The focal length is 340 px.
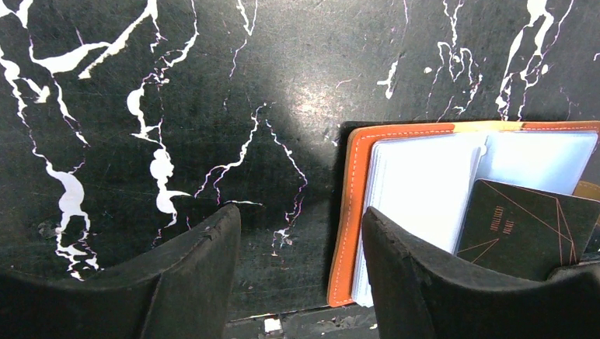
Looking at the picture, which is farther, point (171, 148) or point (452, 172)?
point (452, 172)

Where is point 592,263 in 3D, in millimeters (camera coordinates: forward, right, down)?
(158, 142, 46)

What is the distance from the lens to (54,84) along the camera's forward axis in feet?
0.360

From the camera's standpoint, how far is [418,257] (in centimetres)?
8.8

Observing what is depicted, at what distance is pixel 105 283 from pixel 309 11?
0.108m

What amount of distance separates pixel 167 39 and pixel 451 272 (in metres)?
0.111

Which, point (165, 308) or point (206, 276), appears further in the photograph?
point (206, 276)

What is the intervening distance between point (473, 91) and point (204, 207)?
0.453ft

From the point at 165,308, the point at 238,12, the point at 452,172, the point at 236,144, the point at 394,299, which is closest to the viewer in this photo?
the point at 165,308

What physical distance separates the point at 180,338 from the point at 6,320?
4.8 centimetres

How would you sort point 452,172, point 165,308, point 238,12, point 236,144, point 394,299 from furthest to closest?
point 452,172, point 236,144, point 238,12, point 394,299, point 165,308

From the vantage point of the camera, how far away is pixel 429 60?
148 millimetres

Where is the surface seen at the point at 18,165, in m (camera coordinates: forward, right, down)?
(0.116, -0.098, -0.001)

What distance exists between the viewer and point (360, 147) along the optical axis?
0.480 ft

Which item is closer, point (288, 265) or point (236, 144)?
point (236, 144)

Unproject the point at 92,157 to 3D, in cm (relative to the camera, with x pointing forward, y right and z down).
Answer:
(12.3, -7.5, -0.5)

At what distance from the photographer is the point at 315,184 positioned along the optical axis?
157 mm

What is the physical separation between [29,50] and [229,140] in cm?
6.8

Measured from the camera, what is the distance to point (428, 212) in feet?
0.555

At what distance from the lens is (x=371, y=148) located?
150mm

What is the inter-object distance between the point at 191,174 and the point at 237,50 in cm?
5.2

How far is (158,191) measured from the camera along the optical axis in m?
0.136

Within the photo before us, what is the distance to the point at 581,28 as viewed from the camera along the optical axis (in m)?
0.166
